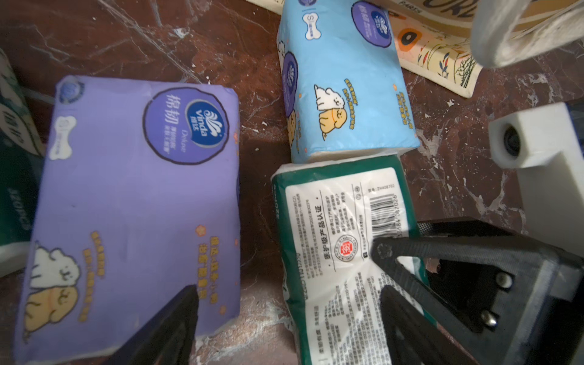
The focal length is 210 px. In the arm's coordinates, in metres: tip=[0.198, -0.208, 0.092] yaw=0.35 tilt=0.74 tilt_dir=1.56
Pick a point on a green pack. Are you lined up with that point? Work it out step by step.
Green pack: at (343, 203)
Spot straight below the gripper: (261, 267)
Error right in the image: about 0.043 m
Error up in the image: about 0.044 m
Image right, in the arm's axes = (cos(yaw), sin(yaw)) = (cos(0.35), sin(0.35)) = (0.939, 0.343)
Image up, in the arm's axes = (-sin(yaw), cos(yaw)) = (-0.343, 0.939)
Move = error right * image right + error up * image up = 0.043 * (0.939, 0.343) + 0.044 * (-0.343, 0.939) = (0.025, 0.056) m
Goal = tip + move = (0.198, -0.208) + (0.025, 0.056) = (0.223, -0.152) m
Length of the move = sqrt(0.025^2 + 0.056^2) = 0.061 m
Lined up (within 0.02 m)? 0.061 >= 0.02, so no
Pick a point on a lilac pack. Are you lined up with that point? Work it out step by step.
Lilac pack: at (137, 230)
Spot straight below the gripper: (261, 267)
Error right in the image: about -0.073 m
Error up in the image: about 0.029 m
Image right, in the arm's axes = (cos(yaw), sin(yaw)) = (cos(0.35), sin(0.35)) = (0.939, 0.343)
Image up, in the arm's axes = (-sin(yaw), cos(yaw)) = (-0.343, 0.939)
Move = error right * image right + error up * image up = -0.073 * (0.939, 0.343) + 0.029 * (-0.343, 0.939) = (-0.078, 0.002) m
Goal = tip + move = (0.198, -0.208) + (-0.078, 0.002) = (0.120, -0.206) m
Length of the move = sqrt((-0.078)^2 + 0.002^2) = 0.078 m
Lined up (within 0.02 m)? 0.078 >= 0.02, so no
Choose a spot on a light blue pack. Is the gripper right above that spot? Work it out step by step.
Light blue pack: at (343, 85)
Spot straight below the gripper: (261, 267)
Error right in the image: about 0.049 m
Error up in the image: about 0.128 m
Image right, in the arm's axes = (cos(yaw), sin(yaw)) = (cos(0.35), sin(0.35)) = (0.939, 0.343)
Image up, in the arm's axes = (-sin(yaw), cos(yaw)) = (-0.343, 0.939)
Move = error right * image right + error up * image up = 0.049 * (0.939, 0.343) + 0.128 * (-0.343, 0.939) = (0.002, 0.137) m
Goal = tip + move = (0.198, -0.208) + (0.002, 0.137) = (0.200, -0.071) m
Length of the move = sqrt(0.002^2 + 0.137^2) = 0.137 m
Lined up (within 0.02 m)? 0.137 >= 0.02, so no
